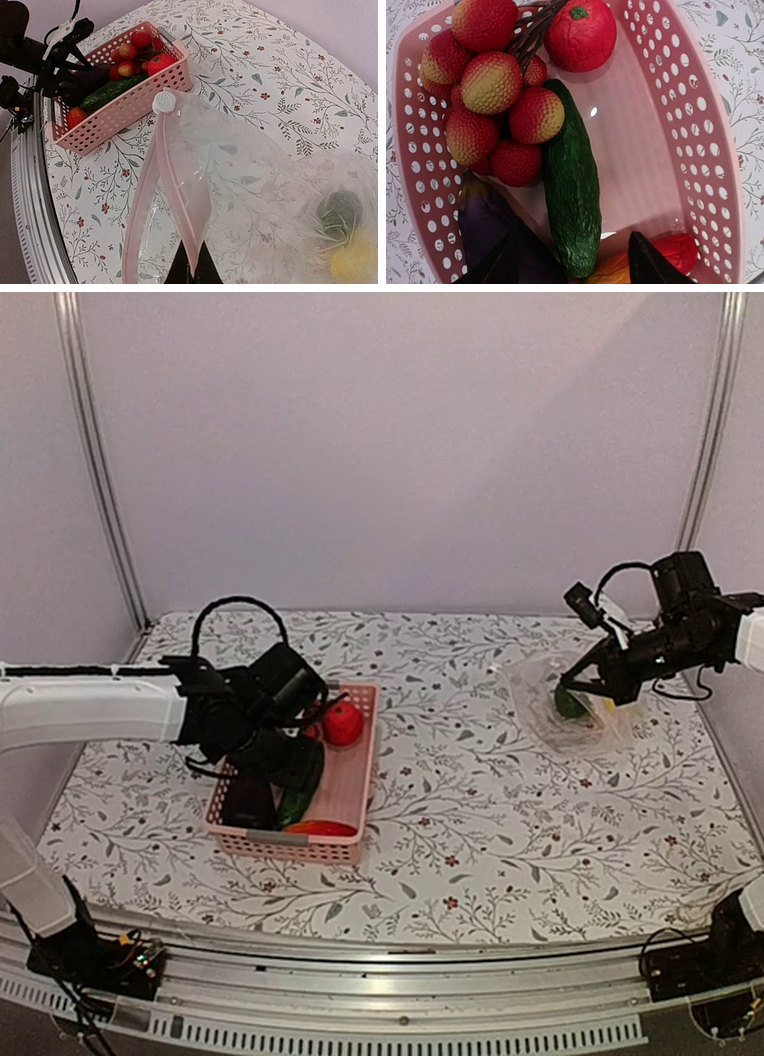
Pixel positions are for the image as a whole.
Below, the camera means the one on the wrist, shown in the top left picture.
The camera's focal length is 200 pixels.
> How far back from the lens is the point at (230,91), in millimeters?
about 369 millimeters
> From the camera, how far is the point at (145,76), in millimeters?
about 401 millimeters
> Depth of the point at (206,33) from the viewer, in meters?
about 0.468 meters
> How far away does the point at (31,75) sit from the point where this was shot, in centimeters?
about 62.4 centimeters
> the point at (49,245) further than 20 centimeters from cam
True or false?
true
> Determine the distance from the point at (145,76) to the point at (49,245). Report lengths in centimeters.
about 40.8 centimeters
